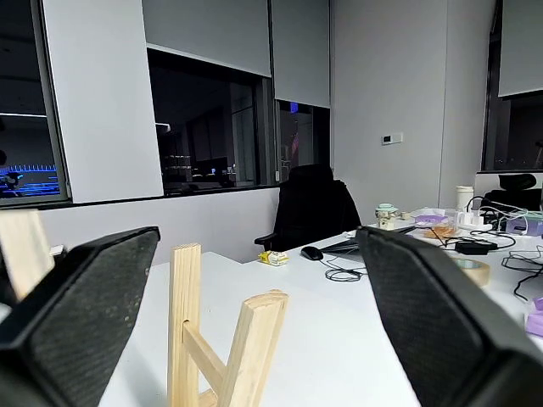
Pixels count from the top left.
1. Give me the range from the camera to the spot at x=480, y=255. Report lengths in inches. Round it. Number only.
35
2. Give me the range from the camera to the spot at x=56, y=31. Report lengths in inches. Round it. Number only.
47
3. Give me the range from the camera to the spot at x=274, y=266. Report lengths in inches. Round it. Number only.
35
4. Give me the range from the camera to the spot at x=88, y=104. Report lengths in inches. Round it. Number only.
51
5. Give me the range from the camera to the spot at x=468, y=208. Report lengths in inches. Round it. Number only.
54
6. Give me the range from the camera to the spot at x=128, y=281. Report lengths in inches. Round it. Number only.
3
